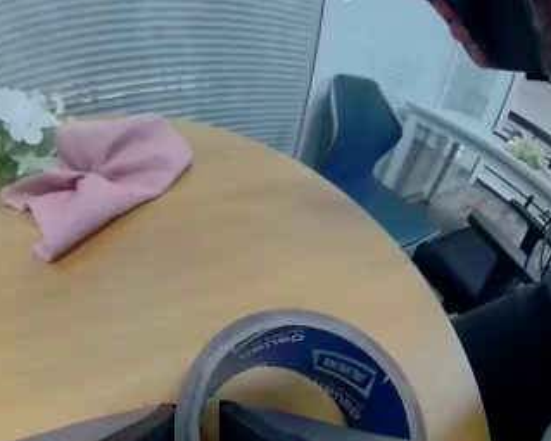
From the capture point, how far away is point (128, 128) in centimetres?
23.4

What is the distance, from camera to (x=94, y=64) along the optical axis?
0.477 m

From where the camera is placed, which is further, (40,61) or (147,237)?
(40,61)

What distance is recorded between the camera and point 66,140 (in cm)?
19.7

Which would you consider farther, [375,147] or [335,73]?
[375,147]

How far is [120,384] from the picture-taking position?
0.094 metres

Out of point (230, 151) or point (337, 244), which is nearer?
point (337, 244)

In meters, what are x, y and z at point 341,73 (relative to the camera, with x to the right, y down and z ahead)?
(0.250, -0.517, 0.935)

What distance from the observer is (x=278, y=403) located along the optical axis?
11.1 centimetres

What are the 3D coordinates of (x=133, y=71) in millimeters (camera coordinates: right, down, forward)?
(-310, -379, 547)

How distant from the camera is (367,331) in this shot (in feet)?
0.539

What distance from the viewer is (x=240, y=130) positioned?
0.841 m

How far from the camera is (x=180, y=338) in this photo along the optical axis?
0.125 metres

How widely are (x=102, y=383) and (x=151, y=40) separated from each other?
2.329 feet

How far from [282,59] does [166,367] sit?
0.887 meters

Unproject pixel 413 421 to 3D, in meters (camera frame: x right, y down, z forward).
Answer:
(0.074, 0.089, 0.104)

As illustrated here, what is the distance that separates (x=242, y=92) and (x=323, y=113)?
13.37 inches

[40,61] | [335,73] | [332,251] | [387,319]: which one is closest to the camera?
[387,319]

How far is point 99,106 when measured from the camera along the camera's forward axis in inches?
20.93

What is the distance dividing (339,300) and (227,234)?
0.319 ft

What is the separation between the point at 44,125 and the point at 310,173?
0.303m

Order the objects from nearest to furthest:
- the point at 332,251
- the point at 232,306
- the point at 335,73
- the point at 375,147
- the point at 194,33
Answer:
1. the point at 232,306
2. the point at 332,251
3. the point at 194,33
4. the point at 335,73
5. the point at 375,147

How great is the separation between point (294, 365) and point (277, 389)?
0.052 feet
